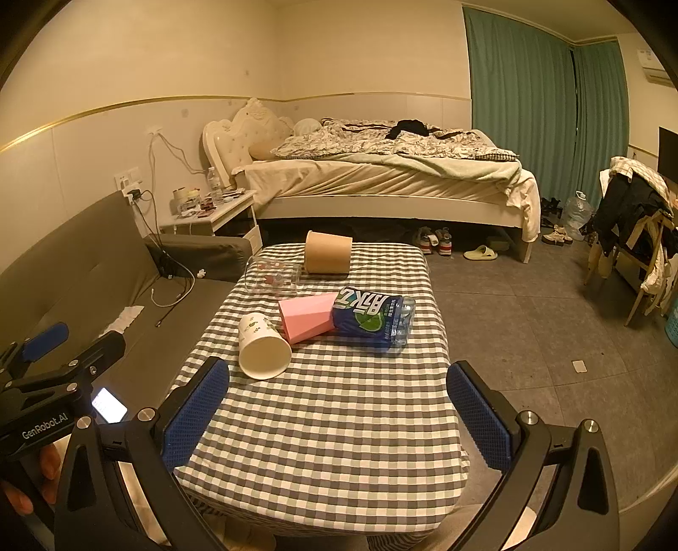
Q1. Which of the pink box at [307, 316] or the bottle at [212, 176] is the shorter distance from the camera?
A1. Closer: the pink box

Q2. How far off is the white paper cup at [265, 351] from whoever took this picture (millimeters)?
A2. I'd say 318 mm.

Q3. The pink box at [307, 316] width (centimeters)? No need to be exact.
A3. The pink box at [307, 316]: about 7 cm.

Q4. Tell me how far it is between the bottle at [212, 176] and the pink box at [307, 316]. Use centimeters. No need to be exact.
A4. 114 cm

